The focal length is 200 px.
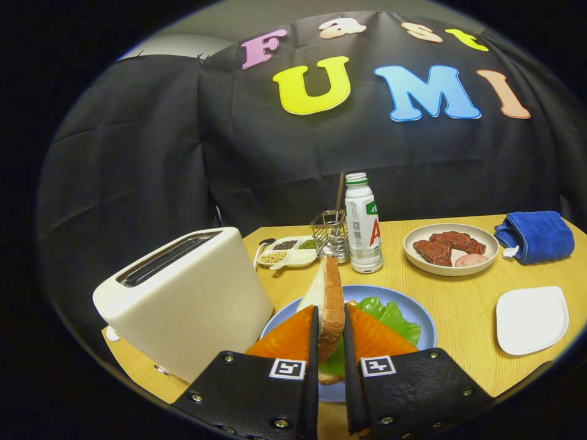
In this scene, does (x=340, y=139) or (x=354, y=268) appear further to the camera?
(x=340, y=139)

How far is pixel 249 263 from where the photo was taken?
0.798 ft

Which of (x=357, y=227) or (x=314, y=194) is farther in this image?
(x=314, y=194)

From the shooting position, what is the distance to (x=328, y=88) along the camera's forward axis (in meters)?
0.541

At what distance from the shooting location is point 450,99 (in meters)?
0.365

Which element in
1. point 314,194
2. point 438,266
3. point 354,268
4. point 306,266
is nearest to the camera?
point 438,266

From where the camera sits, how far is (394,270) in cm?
31.7

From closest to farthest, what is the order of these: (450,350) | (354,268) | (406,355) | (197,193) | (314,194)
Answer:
(406,355), (450,350), (354,268), (314,194), (197,193)

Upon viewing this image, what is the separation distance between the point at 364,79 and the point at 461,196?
0.579 metres

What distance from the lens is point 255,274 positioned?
253 millimetres

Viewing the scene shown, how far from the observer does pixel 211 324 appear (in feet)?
0.510

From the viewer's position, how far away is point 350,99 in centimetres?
52.5

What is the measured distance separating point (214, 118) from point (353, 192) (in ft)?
2.598

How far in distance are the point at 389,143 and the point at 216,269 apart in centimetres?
60.7

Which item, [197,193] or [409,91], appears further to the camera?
[197,193]

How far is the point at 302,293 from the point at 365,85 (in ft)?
2.411

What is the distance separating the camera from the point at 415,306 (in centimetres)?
18.6

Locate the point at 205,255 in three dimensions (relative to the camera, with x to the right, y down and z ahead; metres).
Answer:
(-0.089, 0.039, 0.179)

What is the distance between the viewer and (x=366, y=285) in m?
0.252

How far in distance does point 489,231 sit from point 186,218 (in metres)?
1.031

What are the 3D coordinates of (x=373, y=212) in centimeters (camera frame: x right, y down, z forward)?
(12.9, -1.5, 30.0)

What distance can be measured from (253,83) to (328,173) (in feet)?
1.922

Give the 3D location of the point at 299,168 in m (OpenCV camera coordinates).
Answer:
(0.018, -0.203, 0.665)
